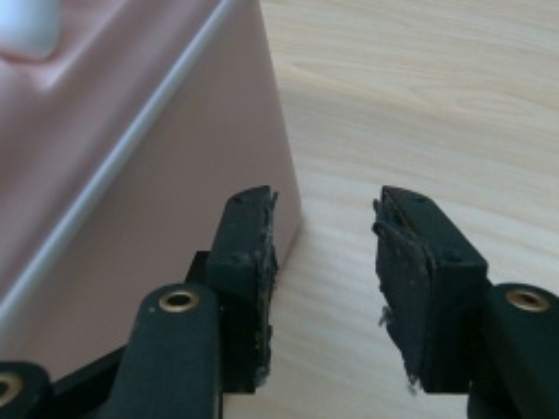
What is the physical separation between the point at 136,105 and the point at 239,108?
51 millimetres

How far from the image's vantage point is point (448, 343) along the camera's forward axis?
76mm

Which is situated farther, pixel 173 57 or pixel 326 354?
pixel 326 354

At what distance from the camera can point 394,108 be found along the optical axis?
255 millimetres

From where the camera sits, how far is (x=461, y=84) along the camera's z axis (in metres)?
0.26

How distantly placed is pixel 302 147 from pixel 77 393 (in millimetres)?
200

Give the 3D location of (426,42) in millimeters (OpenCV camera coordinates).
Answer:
(88, -100, 279)

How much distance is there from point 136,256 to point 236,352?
0.128 ft

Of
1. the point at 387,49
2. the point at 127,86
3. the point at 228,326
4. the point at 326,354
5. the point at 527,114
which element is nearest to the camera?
the point at 228,326

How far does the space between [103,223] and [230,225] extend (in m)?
0.03

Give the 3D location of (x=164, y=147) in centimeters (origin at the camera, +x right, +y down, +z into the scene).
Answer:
(-3.0, -1.6, 12.4)

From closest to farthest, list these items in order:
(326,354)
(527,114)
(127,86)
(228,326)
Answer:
1. (228,326)
2. (127,86)
3. (326,354)
4. (527,114)

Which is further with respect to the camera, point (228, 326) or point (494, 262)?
point (494, 262)

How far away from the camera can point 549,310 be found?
67 mm

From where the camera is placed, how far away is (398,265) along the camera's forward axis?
0.09m

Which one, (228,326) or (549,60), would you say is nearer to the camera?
(228,326)

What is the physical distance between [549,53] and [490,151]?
0.08 m

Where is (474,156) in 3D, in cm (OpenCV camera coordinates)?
(9.6, -2.6, 23.0)

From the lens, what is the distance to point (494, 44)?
269mm

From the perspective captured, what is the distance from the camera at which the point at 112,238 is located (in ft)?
0.31

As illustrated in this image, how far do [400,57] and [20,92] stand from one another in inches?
9.24

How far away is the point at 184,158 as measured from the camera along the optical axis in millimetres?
118

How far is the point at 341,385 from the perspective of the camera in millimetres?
185
